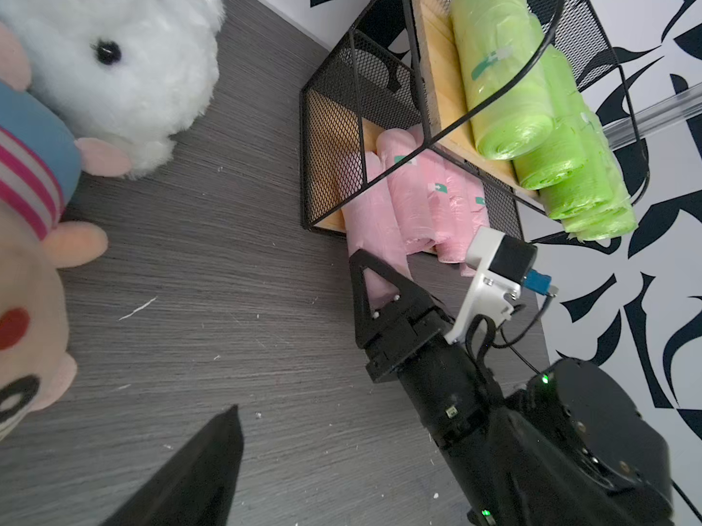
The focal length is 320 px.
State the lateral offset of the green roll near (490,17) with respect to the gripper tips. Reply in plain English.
Best guess: 97 millimeters to the right.

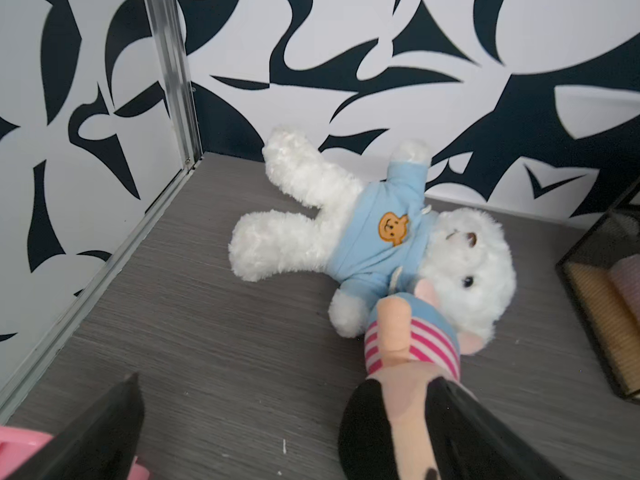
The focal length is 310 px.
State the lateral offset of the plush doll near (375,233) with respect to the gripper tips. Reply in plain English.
Best guess: 99 millimeters to the right.

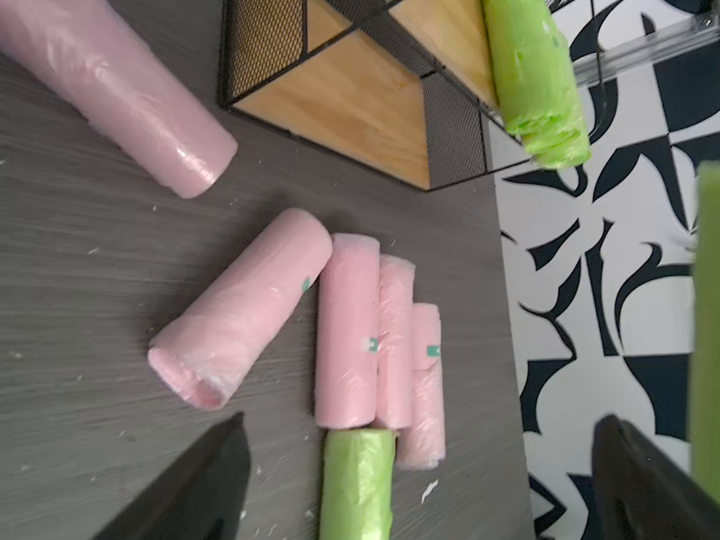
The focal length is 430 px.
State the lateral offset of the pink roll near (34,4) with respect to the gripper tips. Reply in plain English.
Best guess: 180 millimeters to the left.

